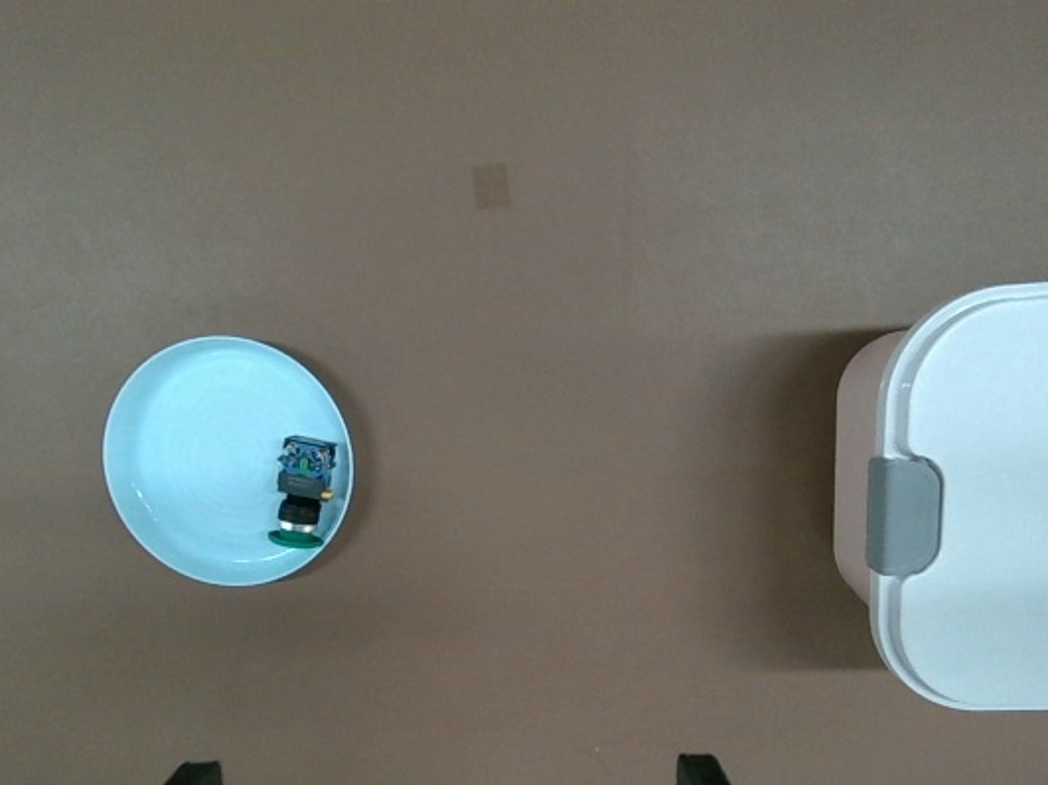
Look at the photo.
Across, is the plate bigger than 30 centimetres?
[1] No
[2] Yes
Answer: [1]
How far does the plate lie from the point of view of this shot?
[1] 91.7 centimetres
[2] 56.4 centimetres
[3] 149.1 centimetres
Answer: [2]
